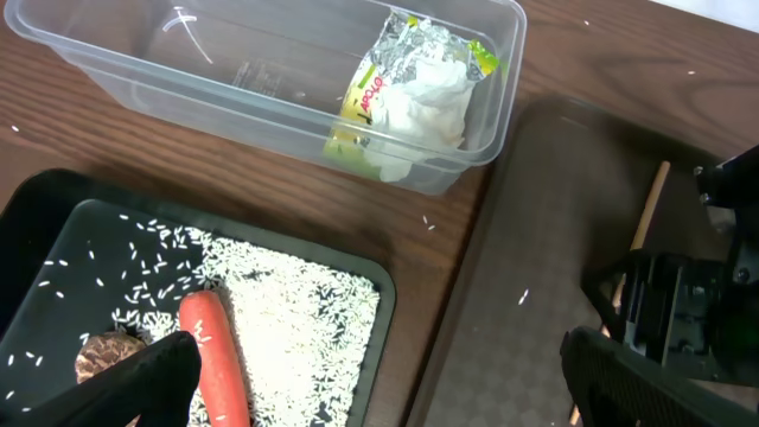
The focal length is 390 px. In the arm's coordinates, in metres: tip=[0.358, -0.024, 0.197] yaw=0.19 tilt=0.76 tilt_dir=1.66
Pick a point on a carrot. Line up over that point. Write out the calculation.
Carrot: pixel (204, 322)
Spot straight below the gripper: (352, 339)
Offset right in the image ≈ -0.100 m
Offset up in the image ≈ 0.010 m
Image right, in the arm's axes = (cos(yaw), sin(yaw)) = (cos(0.19), sin(0.19)) = (0.982, 0.189)
Image up, in the arm's axes = (-sin(yaw), cos(yaw)) = (-0.189, 0.982)
Move = offset right × image right + offset up × image up = -0.100 × (0.982, 0.189) + 0.010 × (-0.189, 0.982) = (-0.100, -0.009) m
Target = tip + move = (0.358, -0.024) + (-0.100, -0.009) = (0.258, -0.033) m
Distance to move = √((-0.100)² + (-0.009)²) = 0.100 m
Lined up already (within 0.02 m)? 0.100 ≥ 0.02, so no
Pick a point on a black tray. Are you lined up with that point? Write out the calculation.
Black tray: pixel (62, 223)
Spot straight below the gripper: (352, 339)
Offset right in the image ≈ -0.224 m
Offset up in the image ≈ 0.081 m
Image right, in the arm's axes = (cos(yaw), sin(yaw)) = (cos(0.19), sin(0.19)) = (0.982, 0.189)
Image up, in the arm's axes = (-sin(yaw), cos(yaw)) = (-0.189, 0.982)
Move = offset right × image right + offset up × image up = -0.224 × (0.982, 0.189) + 0.081 × (-0.189, 0.982) = (-0.235, 0.037) m
Target = tip + move = (0.358, -0.024) + (-0.235, 0.037) = (0.123, 0.013) m
Distance to move = √((-0.235)² + 0.037²) = 0.238 m
Lined up (within 0.02 m)? 0.238 ≥ 0.02, so no
